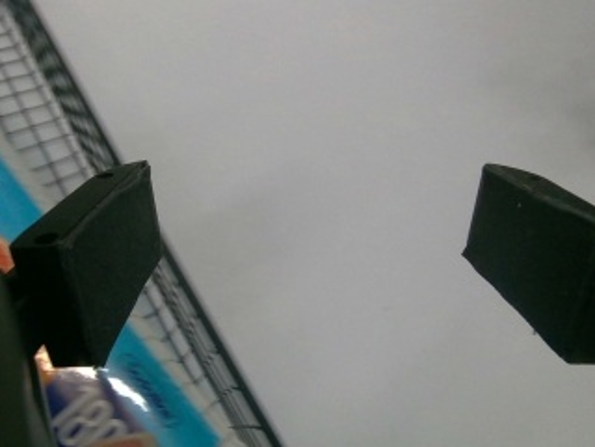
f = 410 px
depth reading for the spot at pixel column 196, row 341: 19.8cm
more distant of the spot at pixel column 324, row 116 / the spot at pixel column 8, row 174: The spot at pixel column 324, row 116
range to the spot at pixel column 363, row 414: 20.5cm
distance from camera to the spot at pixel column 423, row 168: 29.7cm
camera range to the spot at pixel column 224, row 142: 25.7cm
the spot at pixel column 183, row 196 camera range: 23.2cm
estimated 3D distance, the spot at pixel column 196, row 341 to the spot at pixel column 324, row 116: 17.9cm
